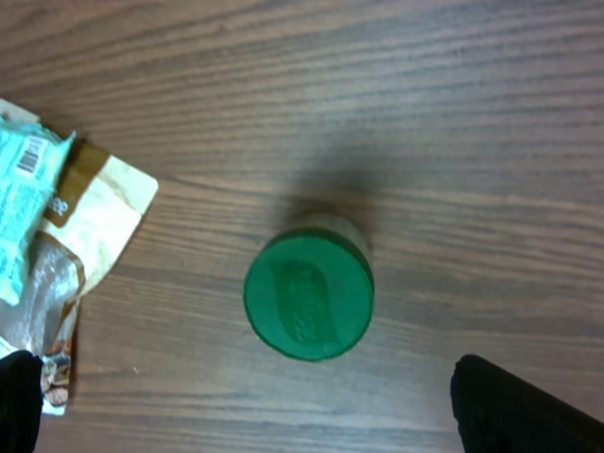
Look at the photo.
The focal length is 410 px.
Question: If the jar were picked up and set down at the bag @ (16, 263), which way would it have moved across the image: left or right?
Answer: left

Question: Moving the gripper 32cm ahead, are its fingertips left short of the bag @ (16, 263)?
Answer: No.

